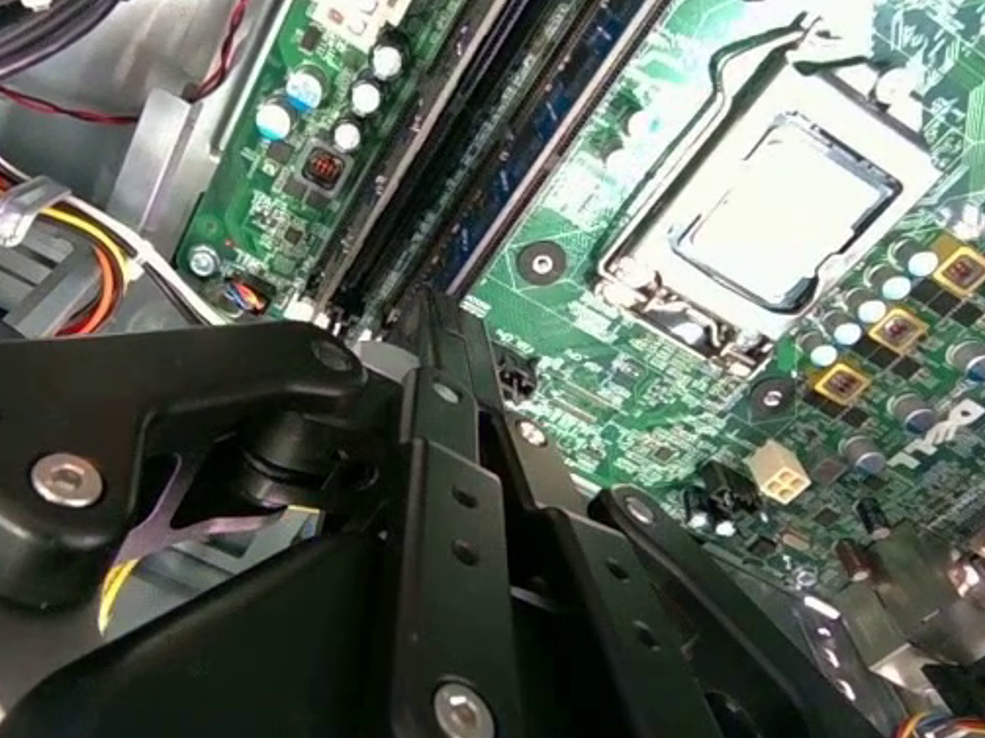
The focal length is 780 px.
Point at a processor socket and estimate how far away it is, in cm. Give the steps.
Location: (797, 169)
Opposite edges: (681, 343), (862, 62)
Apparent size = sqrt((862 - 681)^2 + (343 - 62)^2) = 334 px
True size ≈ 7.3 cm
Distance from the camera = focal length * true size / apparent size = 780 * 7.3 / 334 = 17.0 cm
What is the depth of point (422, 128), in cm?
15.7
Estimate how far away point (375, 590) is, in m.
0.084
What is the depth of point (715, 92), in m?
0.166
